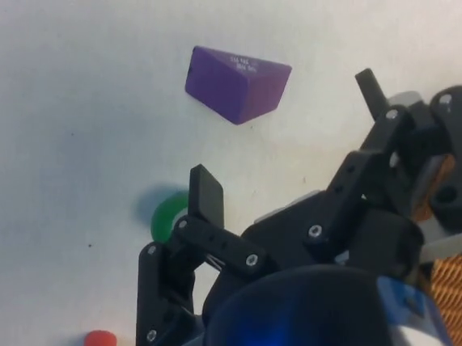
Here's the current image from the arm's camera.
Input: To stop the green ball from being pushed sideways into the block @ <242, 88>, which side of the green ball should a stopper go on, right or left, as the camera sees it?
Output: Right
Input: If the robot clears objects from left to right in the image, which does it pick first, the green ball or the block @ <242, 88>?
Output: The green ball
